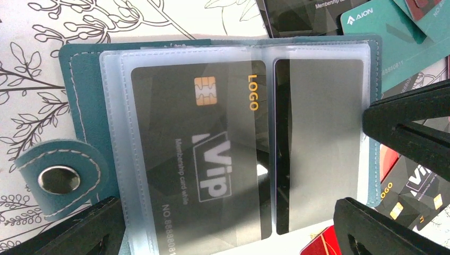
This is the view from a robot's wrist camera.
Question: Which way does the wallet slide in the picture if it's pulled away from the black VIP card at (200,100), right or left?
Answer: left

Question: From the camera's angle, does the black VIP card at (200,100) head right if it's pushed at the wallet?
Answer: no

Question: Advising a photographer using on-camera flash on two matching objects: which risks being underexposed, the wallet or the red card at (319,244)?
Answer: the red card

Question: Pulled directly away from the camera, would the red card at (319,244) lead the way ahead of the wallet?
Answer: yes

